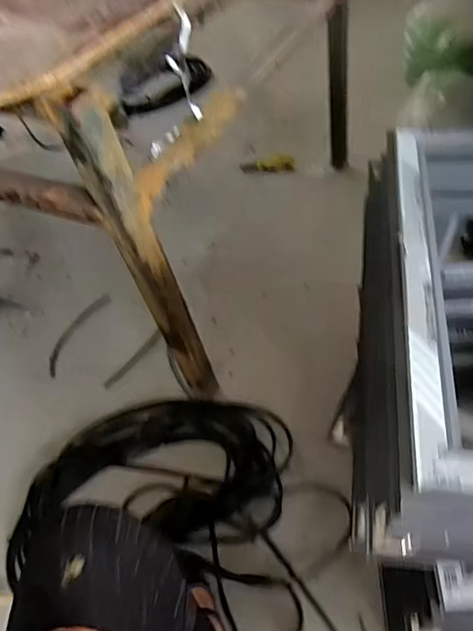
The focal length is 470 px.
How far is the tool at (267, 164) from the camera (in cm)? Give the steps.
Edges: (239, 164), (295, 164)
Real size across the view ~ 19.4 cm
Size in pixels = 295 - 239 = 56 px
Distance = focal length * real size / size in pixels = 470 * 19.4 / 56 = 162.8 cm
